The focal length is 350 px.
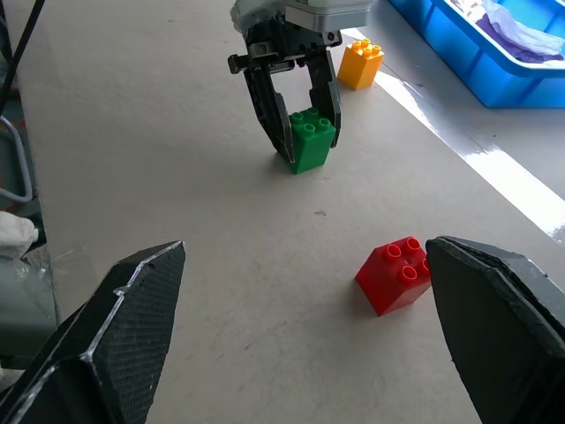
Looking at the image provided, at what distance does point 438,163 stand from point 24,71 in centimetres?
38.9

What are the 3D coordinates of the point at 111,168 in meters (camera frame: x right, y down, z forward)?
(-0.122, -0.036, 0.256)

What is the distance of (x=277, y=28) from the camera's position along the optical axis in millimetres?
228

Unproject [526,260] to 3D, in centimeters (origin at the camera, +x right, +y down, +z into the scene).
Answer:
(5.3, 0.9, 7.1)

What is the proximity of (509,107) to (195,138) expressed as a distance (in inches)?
13.50

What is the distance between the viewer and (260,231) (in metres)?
0.24

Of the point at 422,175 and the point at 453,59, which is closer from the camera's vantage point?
the point at 422,175

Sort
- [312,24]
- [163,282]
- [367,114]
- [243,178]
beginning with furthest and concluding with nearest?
[367,114] → [243,178] → [312,24] → [163,282]

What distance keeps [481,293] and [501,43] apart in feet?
1.47

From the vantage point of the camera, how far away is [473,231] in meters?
0.26

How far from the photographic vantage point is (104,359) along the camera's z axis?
59 millimetres

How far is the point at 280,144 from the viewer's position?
262 mm

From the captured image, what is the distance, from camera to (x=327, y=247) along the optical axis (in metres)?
0.24

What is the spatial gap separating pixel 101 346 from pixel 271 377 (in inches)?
5.59

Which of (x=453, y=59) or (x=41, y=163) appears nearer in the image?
(x=41, y=163)

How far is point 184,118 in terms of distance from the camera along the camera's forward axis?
300mm

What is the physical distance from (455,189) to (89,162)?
0.972 feet

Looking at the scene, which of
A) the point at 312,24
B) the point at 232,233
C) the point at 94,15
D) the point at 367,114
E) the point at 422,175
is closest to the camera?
the point at 312,24

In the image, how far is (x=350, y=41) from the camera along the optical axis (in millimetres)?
428

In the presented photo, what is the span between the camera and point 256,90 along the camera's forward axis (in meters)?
0.25

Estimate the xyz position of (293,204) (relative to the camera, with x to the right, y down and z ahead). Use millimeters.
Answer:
(14, -9, 258)

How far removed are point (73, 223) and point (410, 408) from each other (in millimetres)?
230

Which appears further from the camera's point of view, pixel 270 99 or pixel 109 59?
pixel 109 59
